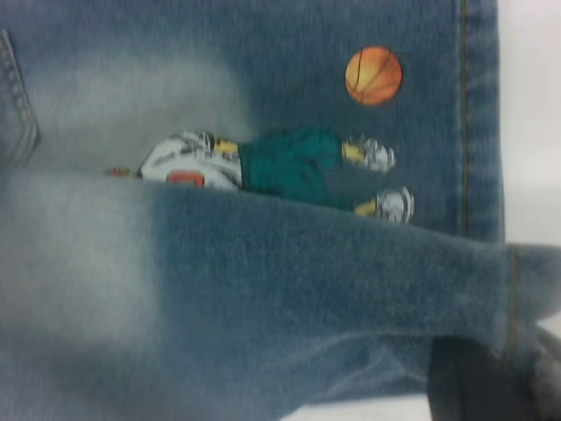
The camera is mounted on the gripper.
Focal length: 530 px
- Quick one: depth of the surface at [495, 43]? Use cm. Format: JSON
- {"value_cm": 26.3}
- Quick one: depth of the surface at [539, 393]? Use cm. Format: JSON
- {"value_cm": 9.5}
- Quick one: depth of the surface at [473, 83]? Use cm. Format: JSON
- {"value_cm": 26.7}
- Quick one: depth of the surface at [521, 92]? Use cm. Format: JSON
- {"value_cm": 25.7}
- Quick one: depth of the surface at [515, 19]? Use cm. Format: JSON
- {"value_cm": 26.3}
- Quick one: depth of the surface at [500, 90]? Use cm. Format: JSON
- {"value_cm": 26.2}
